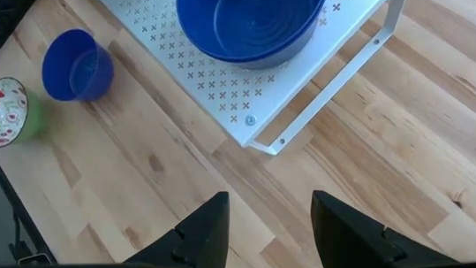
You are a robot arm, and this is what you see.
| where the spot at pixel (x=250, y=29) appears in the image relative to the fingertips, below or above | above |
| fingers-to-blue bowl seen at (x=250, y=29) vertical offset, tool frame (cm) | 7.0 up |
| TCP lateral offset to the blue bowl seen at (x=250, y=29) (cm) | 0.8 left |
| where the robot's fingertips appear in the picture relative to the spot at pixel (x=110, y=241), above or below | above |
